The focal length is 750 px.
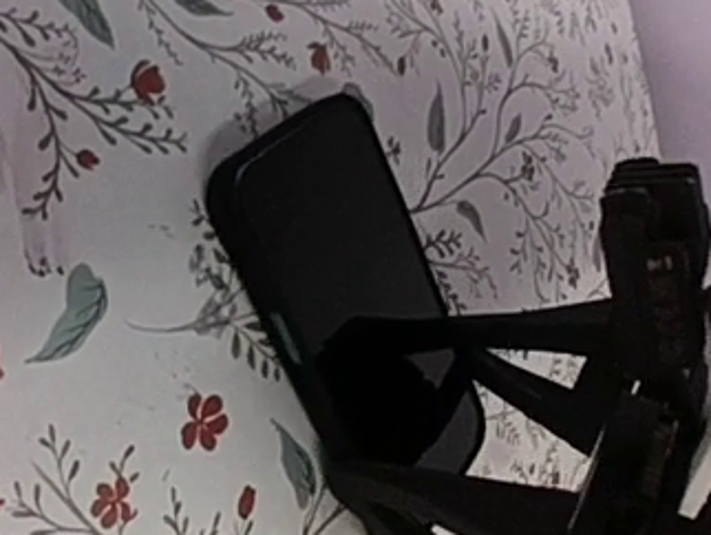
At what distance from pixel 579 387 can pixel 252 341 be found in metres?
0.131

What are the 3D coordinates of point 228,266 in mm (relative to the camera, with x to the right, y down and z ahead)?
(-36, 0, 213)

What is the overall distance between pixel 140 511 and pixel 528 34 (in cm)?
33.4

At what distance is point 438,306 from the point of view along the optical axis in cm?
28.9

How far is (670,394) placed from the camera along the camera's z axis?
19.3 cm

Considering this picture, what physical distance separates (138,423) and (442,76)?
0.207 metres

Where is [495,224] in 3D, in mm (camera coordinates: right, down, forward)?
(66, -20, 348)

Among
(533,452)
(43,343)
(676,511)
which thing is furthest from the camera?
(533,452)

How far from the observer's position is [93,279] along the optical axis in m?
0.176

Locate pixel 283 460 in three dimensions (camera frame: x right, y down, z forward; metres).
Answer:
(-0.021, 0.059, 0.224)

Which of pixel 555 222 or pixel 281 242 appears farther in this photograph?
pixel 555 222

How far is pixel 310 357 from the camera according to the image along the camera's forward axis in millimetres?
228

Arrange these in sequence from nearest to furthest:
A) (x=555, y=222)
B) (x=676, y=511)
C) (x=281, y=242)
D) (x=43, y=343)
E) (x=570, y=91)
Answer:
1. (x=43, y=343)
2. (x=676, y=511)
3. (x=281, y=242)
4. (x=555, y=222)
5. (x=570, y=91)

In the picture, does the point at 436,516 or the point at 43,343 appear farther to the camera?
the point at 436,516

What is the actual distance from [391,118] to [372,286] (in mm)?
70

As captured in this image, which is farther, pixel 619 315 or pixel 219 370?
pixel 219 370

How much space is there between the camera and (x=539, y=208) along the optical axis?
38.9cm

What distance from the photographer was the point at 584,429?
27.9cm

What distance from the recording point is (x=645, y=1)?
0.637 meters

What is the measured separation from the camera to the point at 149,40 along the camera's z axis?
0.639ft

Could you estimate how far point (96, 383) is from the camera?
0.572 feet

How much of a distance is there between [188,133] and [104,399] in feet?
0.251

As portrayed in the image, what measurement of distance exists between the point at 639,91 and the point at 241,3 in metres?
0.456
